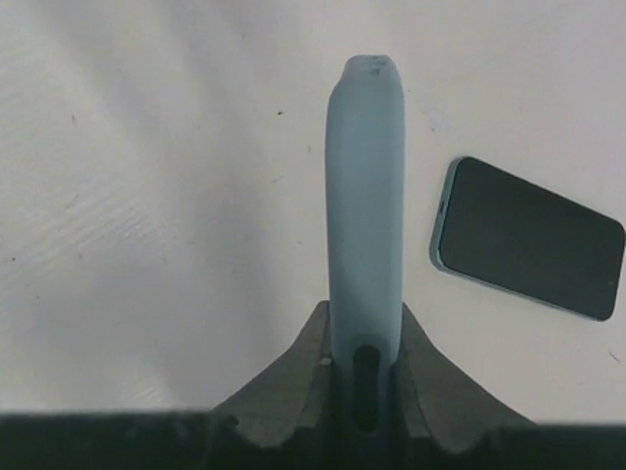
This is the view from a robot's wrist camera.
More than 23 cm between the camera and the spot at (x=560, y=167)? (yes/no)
yes
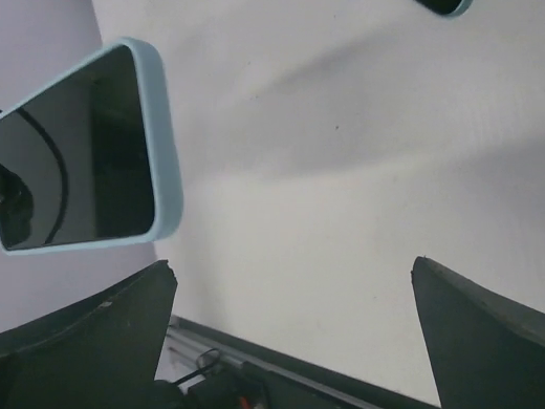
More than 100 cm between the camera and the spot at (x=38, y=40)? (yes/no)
no
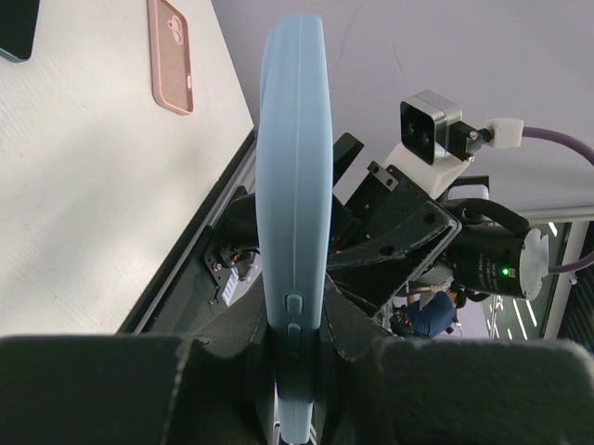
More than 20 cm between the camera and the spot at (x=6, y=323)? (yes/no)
yes
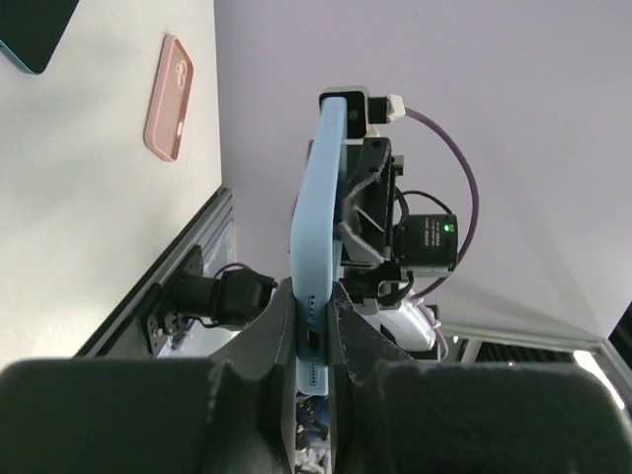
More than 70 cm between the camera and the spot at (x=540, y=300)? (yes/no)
yes
